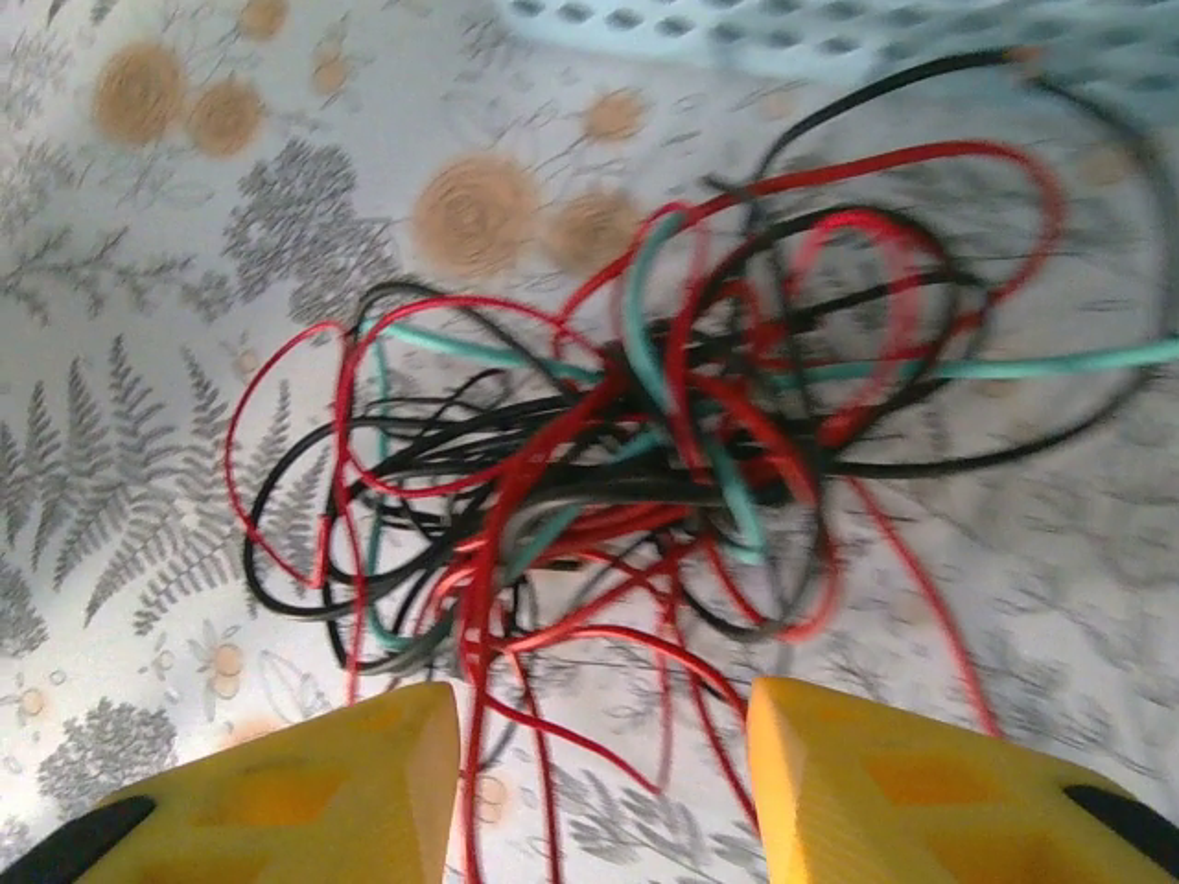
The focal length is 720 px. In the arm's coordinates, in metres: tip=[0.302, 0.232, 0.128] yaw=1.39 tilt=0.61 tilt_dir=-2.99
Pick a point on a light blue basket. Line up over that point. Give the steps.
Light blue basket: at (1115, 46)
Going straight down, the gripper lands at: (692, 619)
Offset right in the picture ≈ 0.104 m
Offset up in the picture ≈ 0.129 m
Picture right, in the arm's axes = (cos(yaw), sin(yaw)) = (cos(1.39), sin(1.39)) = (0.180, 0.984)
Picture up, in the arm's axes = (-sin(yaw), cos(yaw)) = (-0.984, 0.180)
Move = offset right · picture right + offset up · picture up = 0.104 · (0.180, 0.984) + 0.129 · (-0.984, 0.180) = (-0.108, 0.126) m
Goal = tip + move = (0.302, 0.232) + (-0.108, 0.126) = (0.194, 0.358) m
Length of the move = √((-0.108)² + 0.126²) = 0.166 m
Lined up already (within 0.02 m)? 0.166 ≥ 0.02, so no
